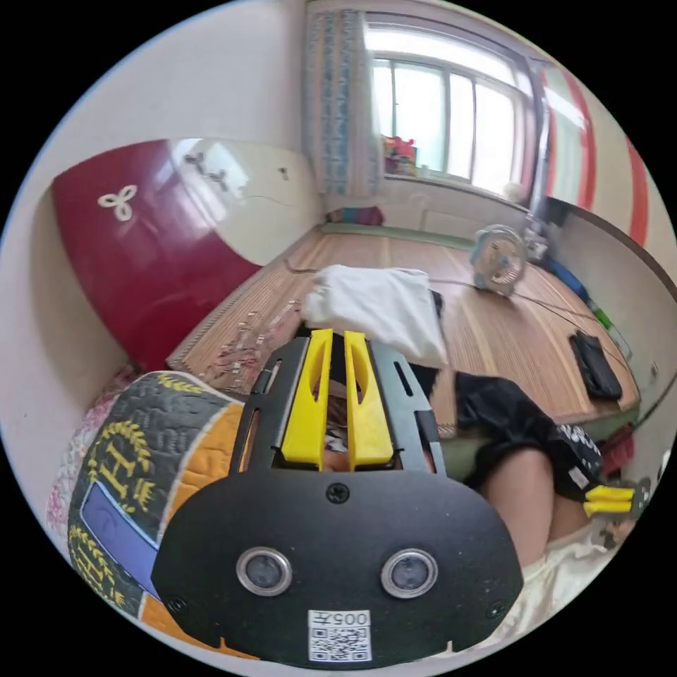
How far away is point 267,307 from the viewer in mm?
771

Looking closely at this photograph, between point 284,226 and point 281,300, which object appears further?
point 284,226

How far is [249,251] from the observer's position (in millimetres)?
753

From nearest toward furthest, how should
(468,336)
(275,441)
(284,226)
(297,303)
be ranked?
1. (275,441)
2. (468,336)
3. (297,303)
4. (284,226)

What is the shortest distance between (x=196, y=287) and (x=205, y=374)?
0.268 meters

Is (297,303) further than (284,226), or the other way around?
(284,226)

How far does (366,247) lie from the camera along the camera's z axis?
1.316 meters

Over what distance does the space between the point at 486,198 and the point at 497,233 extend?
4.210 feet

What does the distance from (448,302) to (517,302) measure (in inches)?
20.13

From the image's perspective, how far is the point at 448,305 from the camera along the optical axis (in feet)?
2.600

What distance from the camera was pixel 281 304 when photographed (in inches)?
31.45

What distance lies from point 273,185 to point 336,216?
1081mm

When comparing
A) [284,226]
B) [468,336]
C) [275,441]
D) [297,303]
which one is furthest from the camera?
[284,226]

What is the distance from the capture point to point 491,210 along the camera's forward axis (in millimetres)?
1426

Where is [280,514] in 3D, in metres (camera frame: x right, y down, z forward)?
(-0.016, 0.047, 0.040)

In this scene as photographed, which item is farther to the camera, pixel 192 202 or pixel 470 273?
pixel 470 273

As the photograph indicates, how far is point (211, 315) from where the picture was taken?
0.563 meters

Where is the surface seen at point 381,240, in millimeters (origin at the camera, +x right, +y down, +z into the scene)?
(333, -818, 1460)

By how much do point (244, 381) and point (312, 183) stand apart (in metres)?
1.778

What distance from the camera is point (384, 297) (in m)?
0.437

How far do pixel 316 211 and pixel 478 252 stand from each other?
1378 millimetres

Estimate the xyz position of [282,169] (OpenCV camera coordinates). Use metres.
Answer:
(-0.366, -1.081, 0.934)

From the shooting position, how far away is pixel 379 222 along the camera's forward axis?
5.902 feet
